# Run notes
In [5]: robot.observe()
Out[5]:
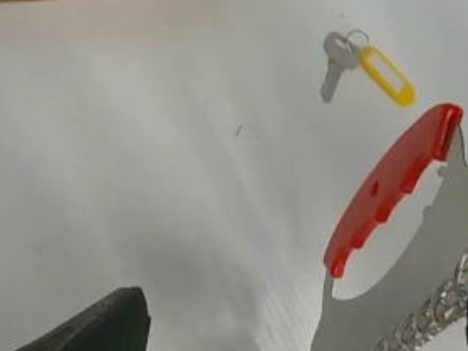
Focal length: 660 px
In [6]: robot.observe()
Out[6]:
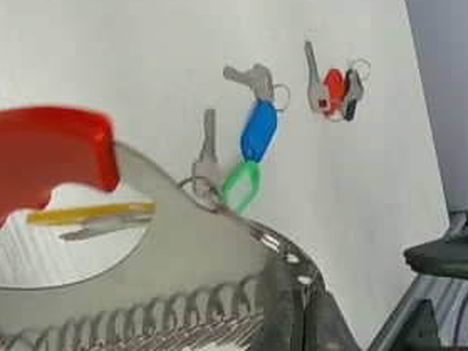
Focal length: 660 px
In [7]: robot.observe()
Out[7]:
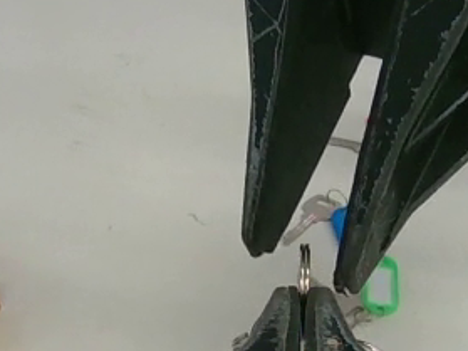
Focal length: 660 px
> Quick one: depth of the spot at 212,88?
It's about 0.585 m away.
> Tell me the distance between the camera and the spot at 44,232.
Maybe 0.456 m.
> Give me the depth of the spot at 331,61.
Somewhere near 0.180 m.
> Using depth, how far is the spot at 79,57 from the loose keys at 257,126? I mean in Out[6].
I'd say 0.138 m.
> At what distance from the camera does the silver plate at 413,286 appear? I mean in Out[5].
Roughly 0.207 m from the viewpoint.
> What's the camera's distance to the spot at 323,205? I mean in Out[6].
Looks like 0.481 m.
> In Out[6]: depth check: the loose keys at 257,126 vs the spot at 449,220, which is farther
The spot at 449,220 is more distant.
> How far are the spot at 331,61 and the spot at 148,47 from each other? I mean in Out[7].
Straight line: 0.495 m.
